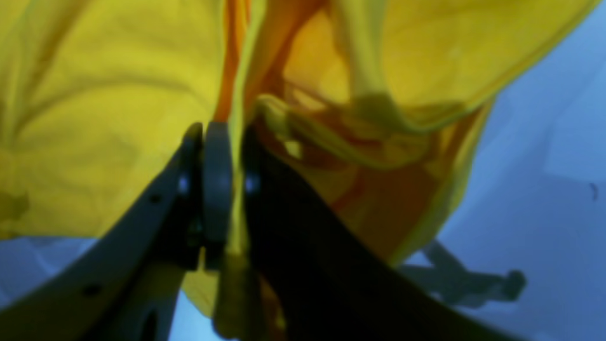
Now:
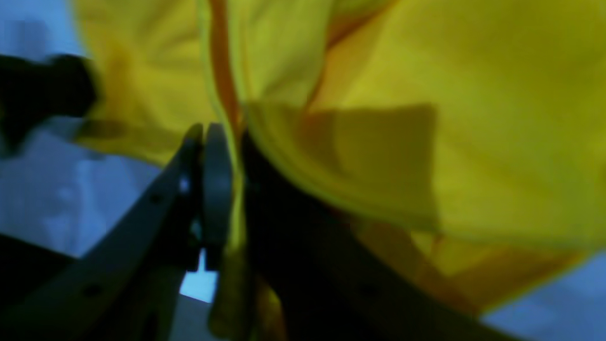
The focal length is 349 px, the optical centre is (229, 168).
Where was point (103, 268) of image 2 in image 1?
on the gripper
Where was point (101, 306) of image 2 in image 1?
on the gripper
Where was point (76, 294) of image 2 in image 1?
on the gripper
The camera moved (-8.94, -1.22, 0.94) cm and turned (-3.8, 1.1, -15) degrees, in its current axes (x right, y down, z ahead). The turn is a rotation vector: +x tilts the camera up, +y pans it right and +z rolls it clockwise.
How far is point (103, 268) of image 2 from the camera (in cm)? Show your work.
In image 1: it moves with the camera, so can't triangulate
Depth ≈ 6.3 cm
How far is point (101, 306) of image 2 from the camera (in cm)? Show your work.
In image 1: it moves with the camera, so can't triangulate
Depth ≈ 5.4 cm
